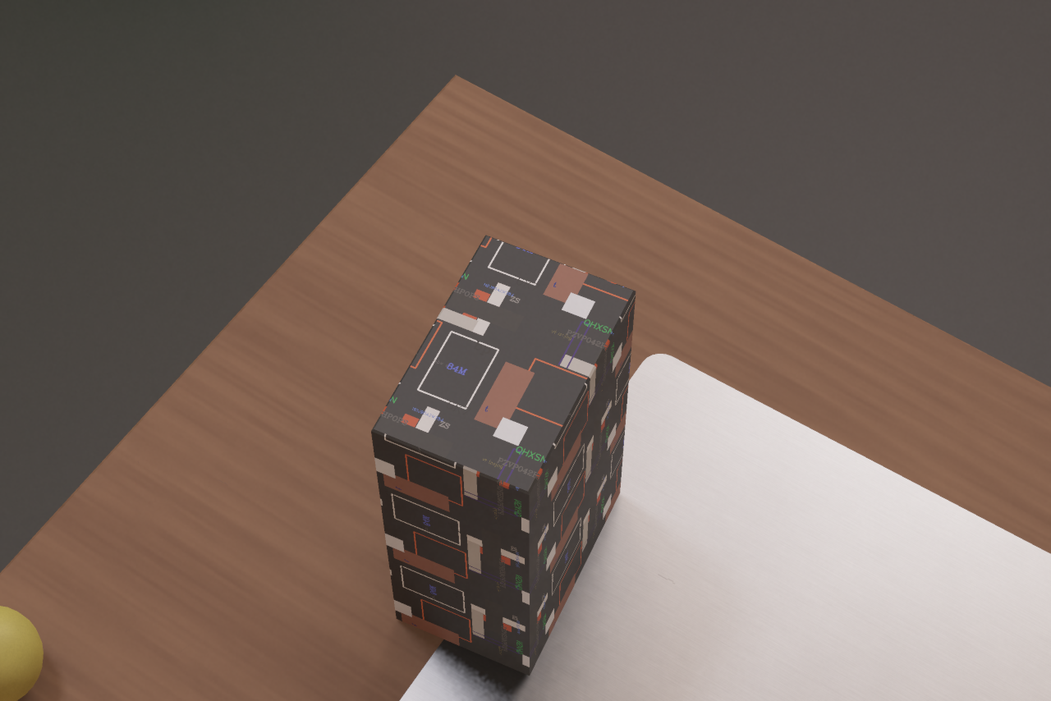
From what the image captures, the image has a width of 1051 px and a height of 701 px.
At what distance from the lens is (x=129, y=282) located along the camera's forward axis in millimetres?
1728

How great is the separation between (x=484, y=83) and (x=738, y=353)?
0.966 metres

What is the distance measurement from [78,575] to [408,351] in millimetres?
183

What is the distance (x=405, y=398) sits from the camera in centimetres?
72.5

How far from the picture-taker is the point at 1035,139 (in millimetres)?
1812

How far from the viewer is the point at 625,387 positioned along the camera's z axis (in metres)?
0.804

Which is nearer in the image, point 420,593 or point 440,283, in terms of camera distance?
point 420,593

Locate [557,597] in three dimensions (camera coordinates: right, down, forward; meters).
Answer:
(0.014, 0.104, 0.834)

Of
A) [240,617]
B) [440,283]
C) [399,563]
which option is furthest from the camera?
[440,283]

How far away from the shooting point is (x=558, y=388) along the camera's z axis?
0.727 m

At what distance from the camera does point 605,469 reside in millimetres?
830

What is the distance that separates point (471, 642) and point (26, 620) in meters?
0.186

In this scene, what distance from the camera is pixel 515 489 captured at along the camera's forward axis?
2.314 ft

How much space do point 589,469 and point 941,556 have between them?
179 millimetres

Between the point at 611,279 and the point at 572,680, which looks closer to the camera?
the point at 572,680

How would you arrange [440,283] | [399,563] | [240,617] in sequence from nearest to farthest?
[399,563]
[240,617]
[440,283]

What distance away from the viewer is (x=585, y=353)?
2.414 ft

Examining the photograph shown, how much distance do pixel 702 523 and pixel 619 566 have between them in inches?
1.70

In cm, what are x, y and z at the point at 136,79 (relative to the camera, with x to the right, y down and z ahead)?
(-36.6, -25.5, 185.4)

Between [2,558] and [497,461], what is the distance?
0.971m

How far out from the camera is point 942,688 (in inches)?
32.91

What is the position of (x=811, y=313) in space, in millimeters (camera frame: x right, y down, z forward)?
(137, -17, 940)

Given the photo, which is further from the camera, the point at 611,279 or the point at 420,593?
the point at 611,279
